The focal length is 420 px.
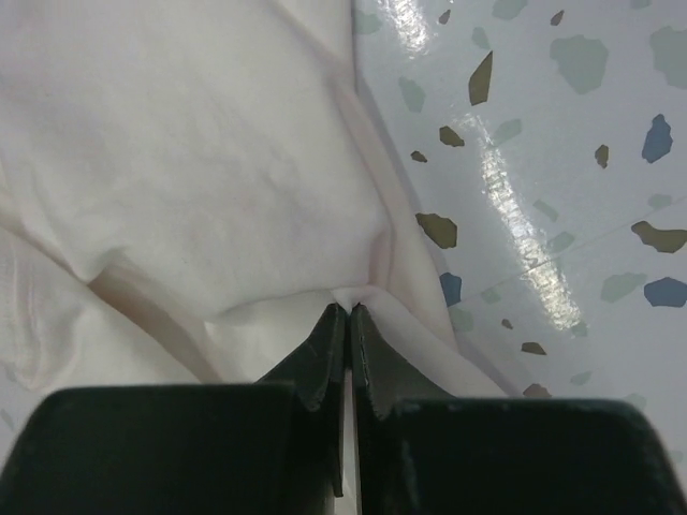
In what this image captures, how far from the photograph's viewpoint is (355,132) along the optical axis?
0.153 meters

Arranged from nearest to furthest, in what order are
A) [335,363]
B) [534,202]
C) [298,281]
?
1. [335,363]
2. [298,281]
3. [534,202]

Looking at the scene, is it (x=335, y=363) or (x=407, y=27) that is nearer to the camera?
(x=335, y=363)

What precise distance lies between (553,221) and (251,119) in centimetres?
11.6

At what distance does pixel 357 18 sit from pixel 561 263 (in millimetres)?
121

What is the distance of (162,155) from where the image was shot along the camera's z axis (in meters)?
0.142

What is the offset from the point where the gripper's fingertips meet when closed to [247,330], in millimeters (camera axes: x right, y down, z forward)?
(-40, 9, 18)

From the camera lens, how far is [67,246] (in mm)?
142

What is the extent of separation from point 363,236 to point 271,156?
0.041m

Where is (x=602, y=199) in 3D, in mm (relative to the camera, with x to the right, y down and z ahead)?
(92, -24, 154)

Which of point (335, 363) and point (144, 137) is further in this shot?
point (144, 137)

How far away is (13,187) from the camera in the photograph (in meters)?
0.145

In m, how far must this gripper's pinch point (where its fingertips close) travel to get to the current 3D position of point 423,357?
0.031

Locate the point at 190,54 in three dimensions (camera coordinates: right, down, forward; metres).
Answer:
(-0.055, -0.072, 0.142)

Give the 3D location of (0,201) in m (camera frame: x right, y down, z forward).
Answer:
(-0.127, -0.023, 0.151)

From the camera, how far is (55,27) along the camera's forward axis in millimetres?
147

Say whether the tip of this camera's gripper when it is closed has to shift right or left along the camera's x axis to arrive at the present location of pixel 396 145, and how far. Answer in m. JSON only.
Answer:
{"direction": "right", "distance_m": 0.019}

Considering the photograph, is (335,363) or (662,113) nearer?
(335,363)

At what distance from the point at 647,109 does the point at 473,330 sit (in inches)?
3.98

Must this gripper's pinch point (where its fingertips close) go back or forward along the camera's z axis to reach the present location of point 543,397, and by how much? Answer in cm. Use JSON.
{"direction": "back", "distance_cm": 11.6}

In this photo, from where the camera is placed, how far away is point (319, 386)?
0.077 m

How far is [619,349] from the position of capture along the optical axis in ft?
0.542

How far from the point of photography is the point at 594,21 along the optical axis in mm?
142

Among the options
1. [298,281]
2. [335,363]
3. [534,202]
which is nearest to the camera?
[335,363]

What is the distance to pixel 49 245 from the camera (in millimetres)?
147

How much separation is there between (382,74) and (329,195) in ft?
0.183

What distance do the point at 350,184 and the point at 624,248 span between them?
0.106 meters
